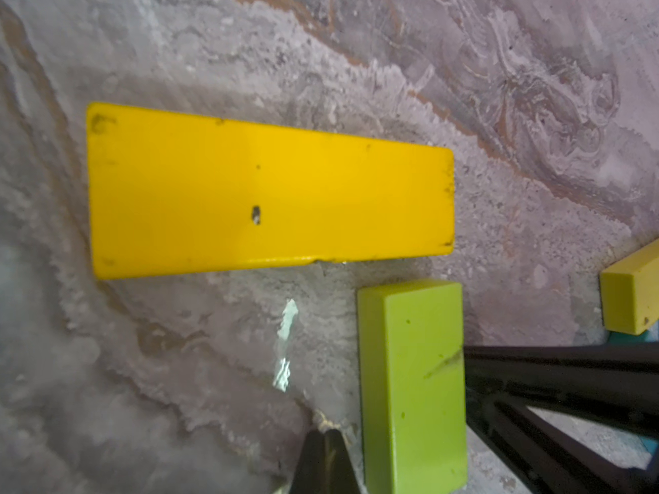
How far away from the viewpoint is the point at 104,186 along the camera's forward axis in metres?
0.060

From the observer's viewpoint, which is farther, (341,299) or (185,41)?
(341,299)

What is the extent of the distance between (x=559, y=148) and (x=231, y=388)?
16.3 centimetres

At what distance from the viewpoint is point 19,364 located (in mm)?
66

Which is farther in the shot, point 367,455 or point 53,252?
point 367,455

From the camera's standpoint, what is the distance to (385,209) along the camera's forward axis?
90mm

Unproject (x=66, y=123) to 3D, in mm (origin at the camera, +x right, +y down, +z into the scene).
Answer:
(-54, -24, 69)

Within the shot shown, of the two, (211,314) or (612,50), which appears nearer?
(211,314)

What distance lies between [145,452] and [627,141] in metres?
0.249

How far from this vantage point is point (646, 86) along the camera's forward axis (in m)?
0.195

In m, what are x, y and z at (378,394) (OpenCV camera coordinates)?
(0.014, 0.039, 0.096)

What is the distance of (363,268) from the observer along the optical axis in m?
0.105

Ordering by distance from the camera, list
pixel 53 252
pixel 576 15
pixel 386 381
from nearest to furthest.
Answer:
pixel 53 252 → pixel 386 381 → pixel 576 15

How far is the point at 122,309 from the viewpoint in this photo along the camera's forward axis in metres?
0.074

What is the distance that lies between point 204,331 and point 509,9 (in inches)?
6.19

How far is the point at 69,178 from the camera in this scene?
2.74 inches

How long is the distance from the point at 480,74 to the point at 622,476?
0.443ft

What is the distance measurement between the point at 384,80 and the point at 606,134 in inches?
5.51

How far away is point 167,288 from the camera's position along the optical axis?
7.9 cm

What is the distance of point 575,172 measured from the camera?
0.530 feet

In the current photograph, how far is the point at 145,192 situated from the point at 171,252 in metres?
0.011

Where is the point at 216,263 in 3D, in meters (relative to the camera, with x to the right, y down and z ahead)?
(-0.023, 0.003, 0.069)

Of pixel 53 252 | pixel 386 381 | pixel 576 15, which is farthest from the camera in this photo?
pixel 576 15
